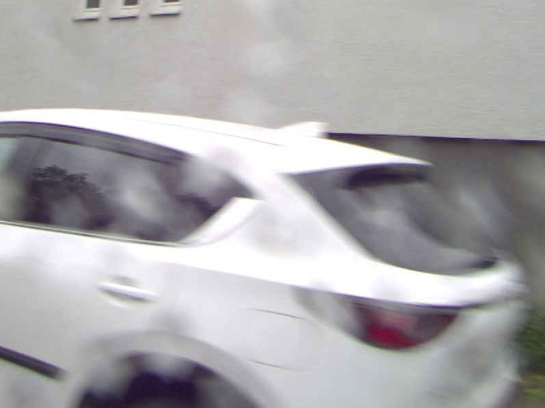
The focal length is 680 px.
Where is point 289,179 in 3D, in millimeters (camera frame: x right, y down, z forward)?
(52, -85, 2331)

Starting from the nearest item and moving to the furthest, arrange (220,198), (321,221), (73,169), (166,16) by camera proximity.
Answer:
(321,221) < (220,198) < (73,169) < (166,16)

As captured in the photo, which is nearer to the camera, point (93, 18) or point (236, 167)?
point (236, 167)

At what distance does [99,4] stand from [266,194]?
26.9ft

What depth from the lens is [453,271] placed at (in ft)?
7.33

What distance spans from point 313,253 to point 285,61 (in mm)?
6089

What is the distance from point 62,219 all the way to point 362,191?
1194 millimetres

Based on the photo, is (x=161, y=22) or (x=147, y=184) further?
(x=161, y=22)

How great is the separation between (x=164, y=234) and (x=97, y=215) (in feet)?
1.09

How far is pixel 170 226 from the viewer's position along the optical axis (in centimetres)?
242

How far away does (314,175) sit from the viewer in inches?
89.5

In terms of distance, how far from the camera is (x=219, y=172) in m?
2.42

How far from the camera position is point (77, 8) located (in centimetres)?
947

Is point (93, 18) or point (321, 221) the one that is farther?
point (93, 18)

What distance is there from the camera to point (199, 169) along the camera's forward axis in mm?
2479

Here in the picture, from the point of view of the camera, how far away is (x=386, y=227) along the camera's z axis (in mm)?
2164

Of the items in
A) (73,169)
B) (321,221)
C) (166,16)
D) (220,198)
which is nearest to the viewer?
(321,221)

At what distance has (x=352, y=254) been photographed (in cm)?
216

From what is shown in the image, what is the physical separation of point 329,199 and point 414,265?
331 mm

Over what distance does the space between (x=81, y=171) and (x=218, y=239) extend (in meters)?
0.69

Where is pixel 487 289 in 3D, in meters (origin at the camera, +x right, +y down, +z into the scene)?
(0.69, 0.27, 2.29)

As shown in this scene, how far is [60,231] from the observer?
102 inches

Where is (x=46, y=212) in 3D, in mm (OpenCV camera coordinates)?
(-929, 33, 2692)
